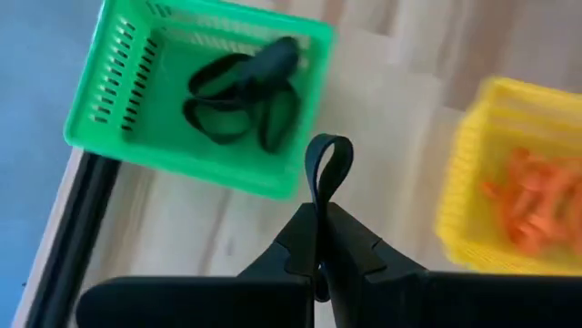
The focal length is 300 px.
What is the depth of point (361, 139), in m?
0.229
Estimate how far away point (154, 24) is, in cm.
22.2
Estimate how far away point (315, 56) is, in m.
0.194
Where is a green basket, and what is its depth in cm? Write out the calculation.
Position in the image: (109, 87)
Endpoints: (87, 58), (315, 115)
Apparent size = √((315 - 87)² + (115 - 58)²) = 235 px
Physical size ≈ 14.9 cm
Depth = focal length × physical size / apparent size = 300 × 14.9 / 235 = 19.0 cm
